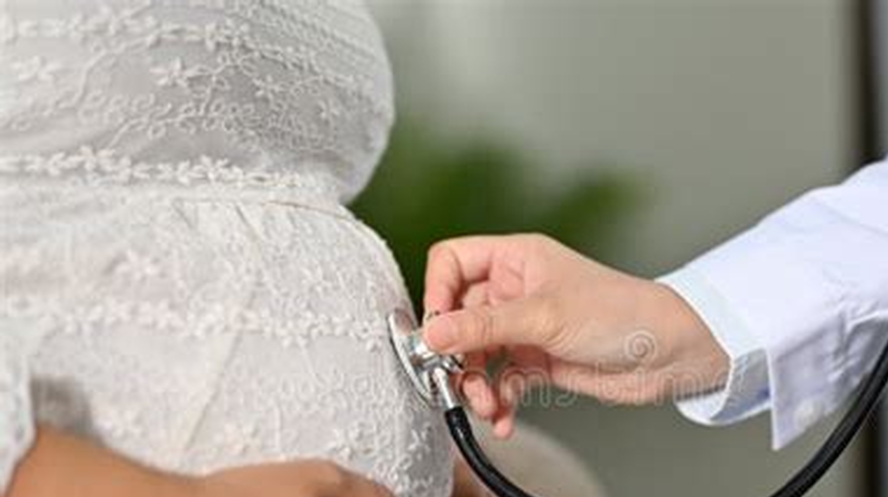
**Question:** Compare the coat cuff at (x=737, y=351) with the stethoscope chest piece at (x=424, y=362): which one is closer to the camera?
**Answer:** the stethoscope chest piece

